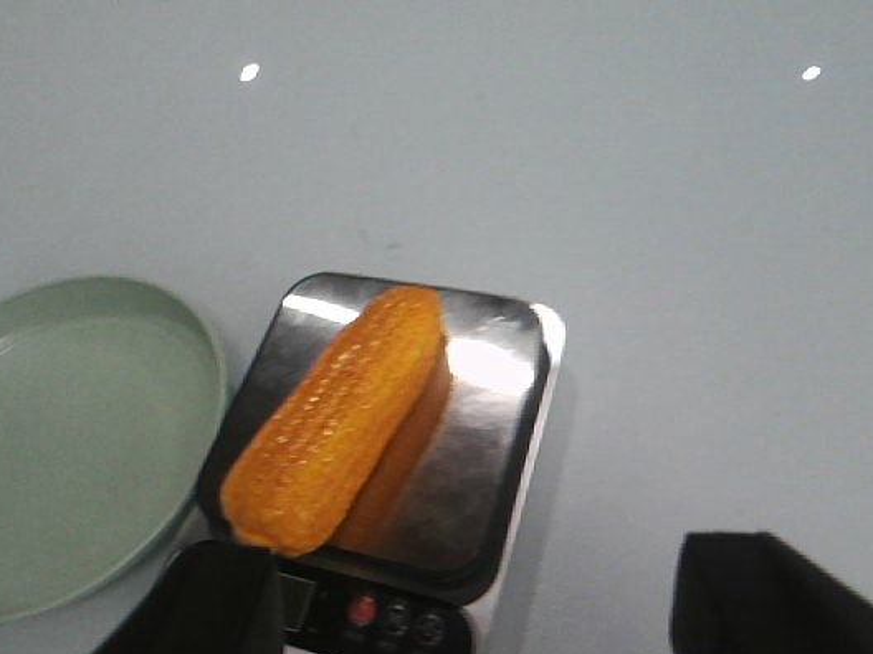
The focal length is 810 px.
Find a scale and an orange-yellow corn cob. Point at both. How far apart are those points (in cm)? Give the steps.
Scale: pixel (391, 606), depth ≈ 33.1 cm
Orange-yellow corn cob: pixel (288, 491), depth ≈ 30.9 cm
Difference across the image ≈ 6.2 cm
Depth difference = 33.1 − 30.9 = 2.2 cm
Total distance = √(difference across the image² + depth difference²) = √(6.2² + 2.2²) = 6.6 cm
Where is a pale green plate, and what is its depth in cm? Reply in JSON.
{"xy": [78, 395], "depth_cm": 44.0}
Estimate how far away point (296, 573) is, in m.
0.346
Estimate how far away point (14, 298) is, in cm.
45.8
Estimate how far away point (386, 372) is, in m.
0.336
